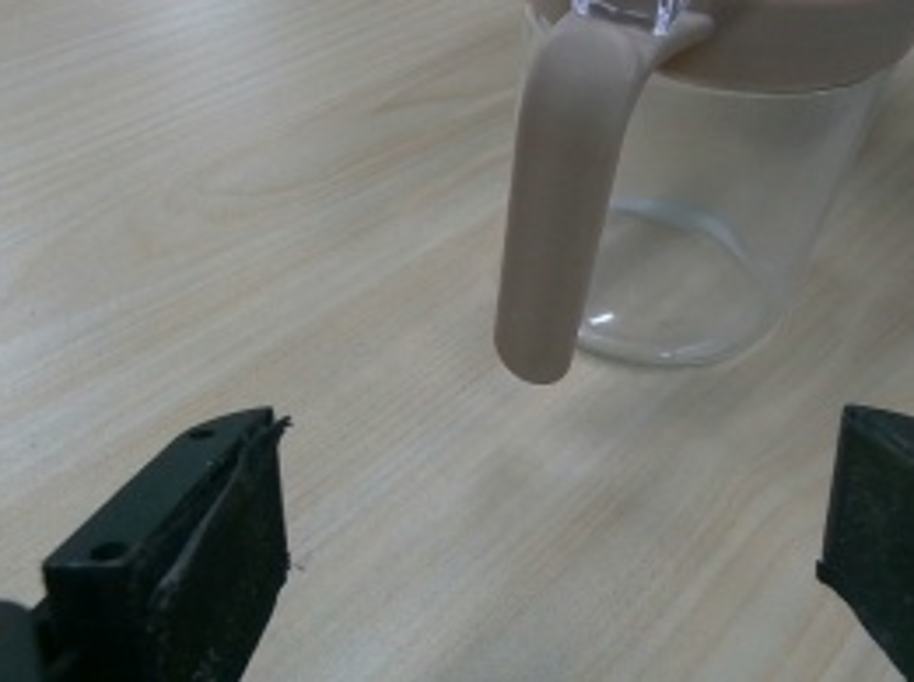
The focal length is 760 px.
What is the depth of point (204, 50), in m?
0.29
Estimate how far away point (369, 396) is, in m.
0.18
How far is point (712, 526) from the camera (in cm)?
16.1
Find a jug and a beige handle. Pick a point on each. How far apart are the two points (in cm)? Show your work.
Jug: pixel (723, 71), depth ≈ 13.0 cm
Beige handle: pixel (597, 57), depth ≈ 11.5 cm
Difference in the image plane ≈ 2.4 cm
Depth difference = 13.0 - 11.5 = 1.5 cm
Total distance = √(difference in the image plane² + depth difference²) = √(2.4² + 1.5²) = 2.8 cm
